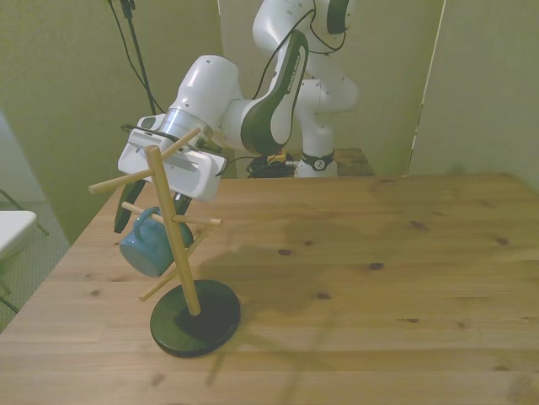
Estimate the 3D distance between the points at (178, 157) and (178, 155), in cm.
0.3
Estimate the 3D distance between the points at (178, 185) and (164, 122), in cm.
10.9
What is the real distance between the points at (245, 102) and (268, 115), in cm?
6.7
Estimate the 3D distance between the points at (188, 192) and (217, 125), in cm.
16.9
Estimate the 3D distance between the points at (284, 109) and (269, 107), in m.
0.038
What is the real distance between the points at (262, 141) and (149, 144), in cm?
19.8
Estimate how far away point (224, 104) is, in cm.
57.9
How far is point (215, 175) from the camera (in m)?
0.529
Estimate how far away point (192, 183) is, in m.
0.520
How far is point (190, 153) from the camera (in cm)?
53.9
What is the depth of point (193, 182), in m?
0.520
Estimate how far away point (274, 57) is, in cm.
64.9
